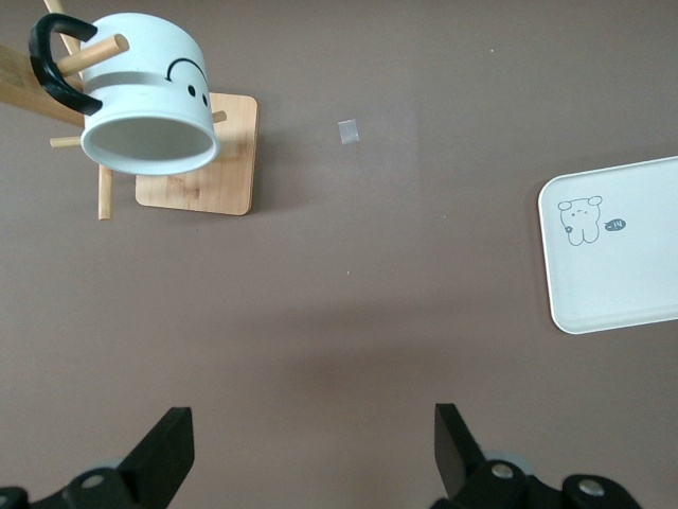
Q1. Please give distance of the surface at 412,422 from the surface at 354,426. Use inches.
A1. approx 3.3 in

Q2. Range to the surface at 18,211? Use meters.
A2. Depth: 0.581 m.

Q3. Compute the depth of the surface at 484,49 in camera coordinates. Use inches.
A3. The camera is 21.2 in from the surface at 484,49.

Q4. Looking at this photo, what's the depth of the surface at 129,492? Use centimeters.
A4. I'd estimate 10.2 cm.

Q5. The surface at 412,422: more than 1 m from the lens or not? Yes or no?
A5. no

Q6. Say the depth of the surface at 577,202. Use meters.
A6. Estimated at 0.552 m.

